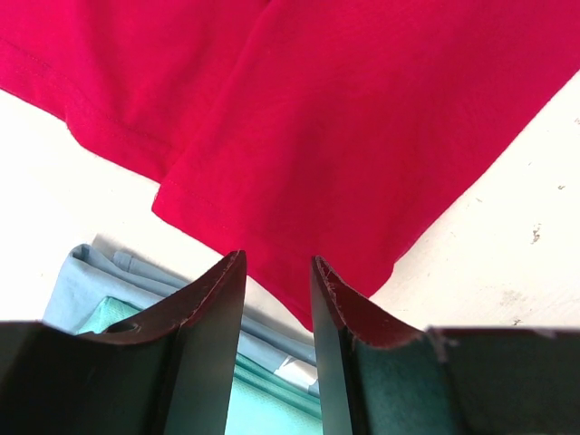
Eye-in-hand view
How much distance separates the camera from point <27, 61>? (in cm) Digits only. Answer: 16.8
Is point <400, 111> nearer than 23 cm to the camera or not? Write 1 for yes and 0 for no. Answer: 1
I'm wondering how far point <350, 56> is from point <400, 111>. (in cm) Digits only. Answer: 3.2
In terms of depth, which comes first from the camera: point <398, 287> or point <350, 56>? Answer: point <350, 56>
